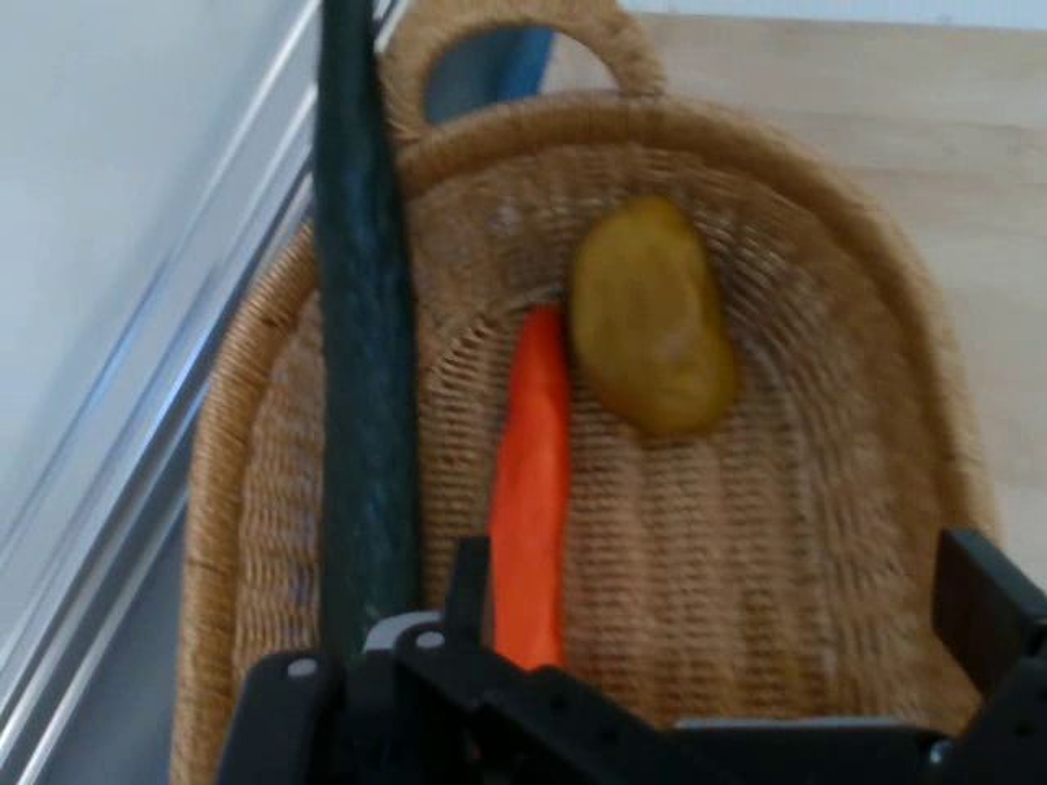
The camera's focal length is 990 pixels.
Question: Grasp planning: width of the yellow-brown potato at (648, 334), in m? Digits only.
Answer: 0.05

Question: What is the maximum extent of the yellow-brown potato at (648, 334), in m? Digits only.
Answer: 0.08

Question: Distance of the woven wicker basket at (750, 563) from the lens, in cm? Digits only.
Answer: 36

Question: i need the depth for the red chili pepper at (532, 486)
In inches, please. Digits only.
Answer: 14

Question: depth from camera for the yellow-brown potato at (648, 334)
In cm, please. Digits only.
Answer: 34

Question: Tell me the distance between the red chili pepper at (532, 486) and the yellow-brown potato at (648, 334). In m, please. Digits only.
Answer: 0.07

